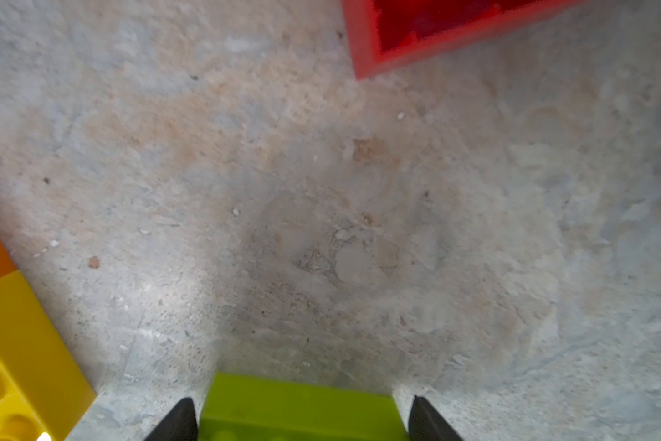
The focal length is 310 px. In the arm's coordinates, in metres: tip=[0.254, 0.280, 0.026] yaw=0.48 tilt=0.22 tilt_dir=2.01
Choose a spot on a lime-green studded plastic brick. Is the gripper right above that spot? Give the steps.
Lime-green studded plastic brick: at (301, 436)
Going straight down, the gripper lands at: (301, 410)
Gap right in the image ≈ 0.000 m
Gap up in the image ≈ -0.001 m
Image right, in the arm's axes = (cos(yaw), sin(yaw)) = (cos(0.48), sin(0.48)) = (0.887, 0.462)
Image up, in the arm's axes = (-sin(yaw), cos(yaw)) = (-0.462, 0.887)
Move = gap right × image right + gap up × image up = 0.000 × (0.887, 0.462) + (-0.001) × (-0.462, 0.887) = (0.000, -0.001) m
Goal = tip + move = (0.254, 0.280) + (0.000, -0.001) = (0.254, 0.279) m
Length of the move = √(0.000² + (-0.001)²) = 0.001 m
Lined up (within 0.02 m)? 0.001 < 0.02, so yes
